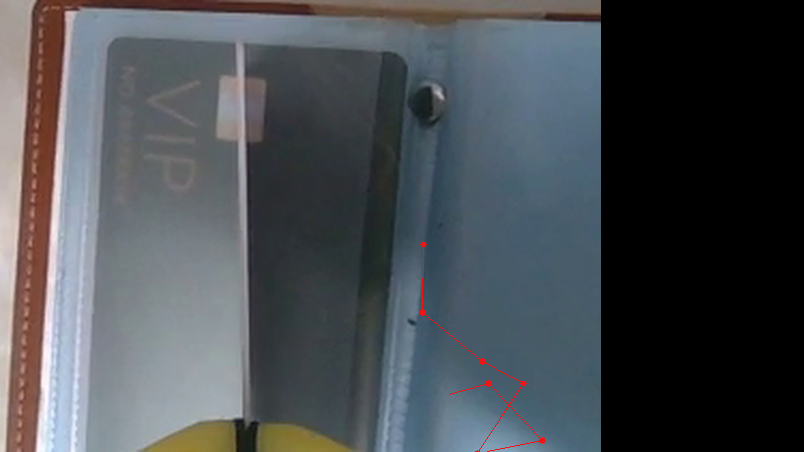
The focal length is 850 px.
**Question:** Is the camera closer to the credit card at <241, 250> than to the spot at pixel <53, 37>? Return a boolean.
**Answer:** True

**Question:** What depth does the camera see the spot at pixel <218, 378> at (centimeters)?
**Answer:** Its depth is about 14.5 cm.

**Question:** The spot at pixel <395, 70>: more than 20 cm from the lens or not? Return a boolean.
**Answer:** False

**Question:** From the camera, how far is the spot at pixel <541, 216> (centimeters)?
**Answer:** It's about 11.3 cm away.

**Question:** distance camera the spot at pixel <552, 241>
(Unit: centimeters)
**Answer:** Estimated at 11.2 cm.

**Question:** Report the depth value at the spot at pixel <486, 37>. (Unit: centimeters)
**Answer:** Roughly 11.8 cm from the viewpoint.

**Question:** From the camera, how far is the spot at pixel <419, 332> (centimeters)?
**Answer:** It's 12.9 cm away.

